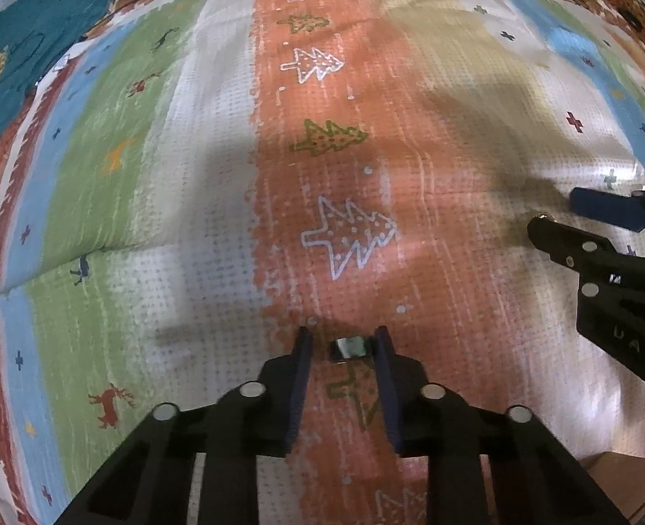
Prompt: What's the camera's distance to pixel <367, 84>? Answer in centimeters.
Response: 16.0 centimetres.

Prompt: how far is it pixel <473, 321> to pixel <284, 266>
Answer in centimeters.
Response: 8.8 centimetres.

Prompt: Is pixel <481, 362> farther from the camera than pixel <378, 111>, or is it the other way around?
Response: Pixel <378, 111>.

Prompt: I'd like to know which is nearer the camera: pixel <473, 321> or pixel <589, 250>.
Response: Pixel <589, 250>.

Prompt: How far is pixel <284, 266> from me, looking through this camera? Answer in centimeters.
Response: 12.5 centimetres.

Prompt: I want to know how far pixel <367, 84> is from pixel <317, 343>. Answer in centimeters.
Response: 15.6 centimetres.

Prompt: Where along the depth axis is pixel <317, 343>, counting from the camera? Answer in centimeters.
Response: 12.0 centimetres.

